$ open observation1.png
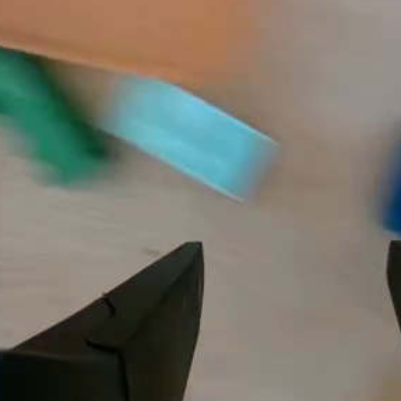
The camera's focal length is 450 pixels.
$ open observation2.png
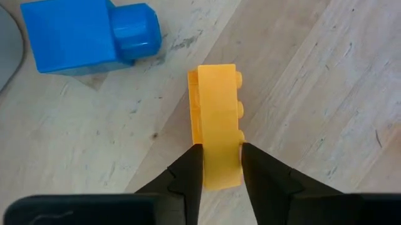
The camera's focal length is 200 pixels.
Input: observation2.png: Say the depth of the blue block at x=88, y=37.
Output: I'd estimate 9.4cm.
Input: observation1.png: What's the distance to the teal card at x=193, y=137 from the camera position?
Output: Around 20.3cm.
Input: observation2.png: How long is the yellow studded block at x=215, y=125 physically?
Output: Roughly 6.4cm at its longest.
